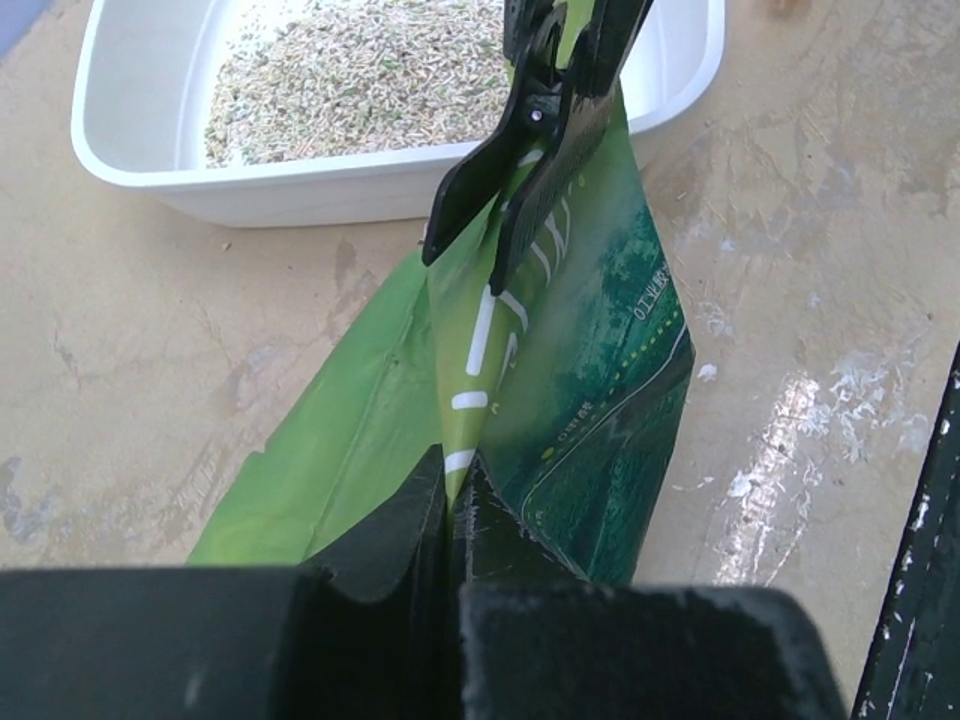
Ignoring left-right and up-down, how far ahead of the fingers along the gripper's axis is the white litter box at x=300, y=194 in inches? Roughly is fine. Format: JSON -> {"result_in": 8}
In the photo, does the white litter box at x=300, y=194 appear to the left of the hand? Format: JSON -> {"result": true}
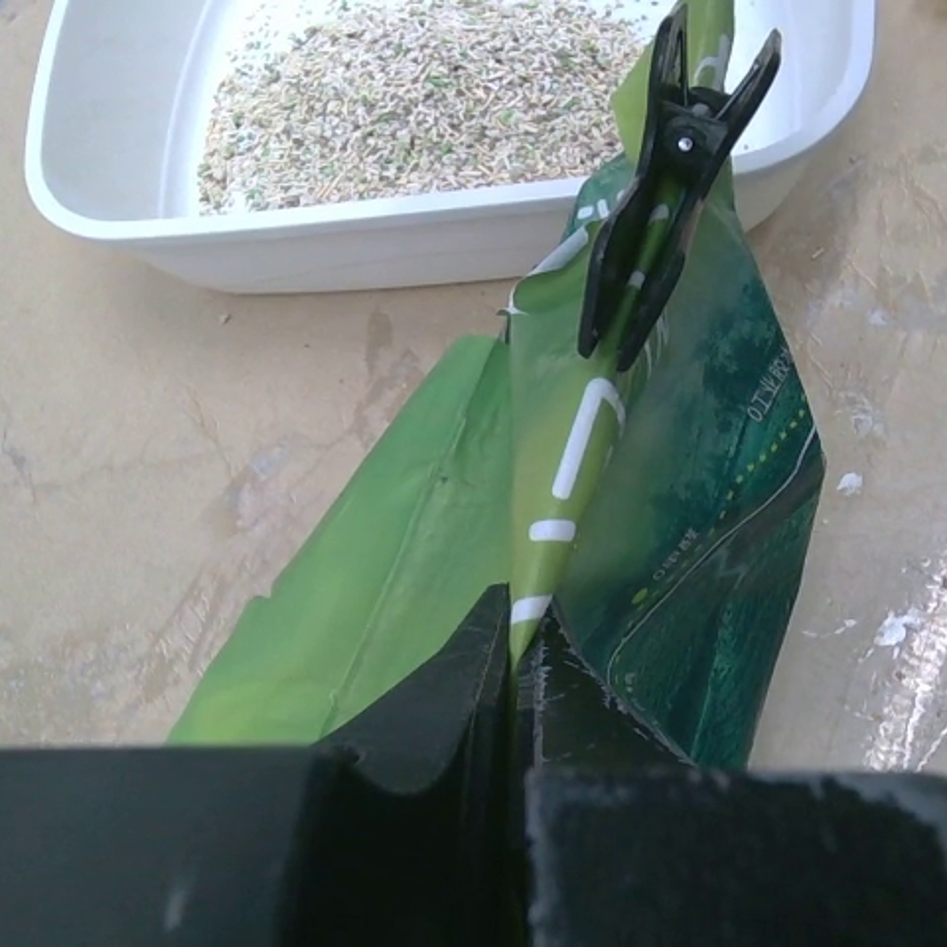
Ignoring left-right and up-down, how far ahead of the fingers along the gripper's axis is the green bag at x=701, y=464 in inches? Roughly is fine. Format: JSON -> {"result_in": 2}
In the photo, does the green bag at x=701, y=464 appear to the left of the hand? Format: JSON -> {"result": false}
